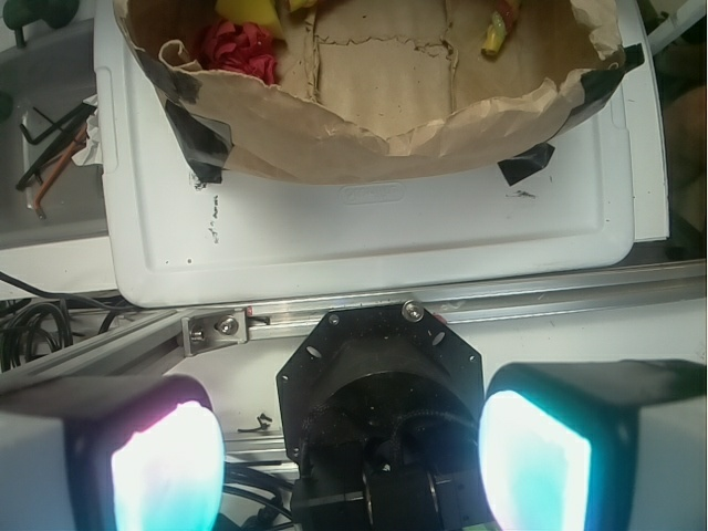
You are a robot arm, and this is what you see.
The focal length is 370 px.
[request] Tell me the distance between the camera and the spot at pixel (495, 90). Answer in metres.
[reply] 0.256
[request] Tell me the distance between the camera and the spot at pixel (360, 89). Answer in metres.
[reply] 0.257
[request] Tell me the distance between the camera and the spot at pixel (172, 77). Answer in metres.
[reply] 0.138
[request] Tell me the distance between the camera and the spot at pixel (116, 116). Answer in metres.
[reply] 0.257
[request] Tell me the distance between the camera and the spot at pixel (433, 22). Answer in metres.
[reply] 0.258
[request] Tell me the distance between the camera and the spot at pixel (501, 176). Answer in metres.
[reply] 0.259
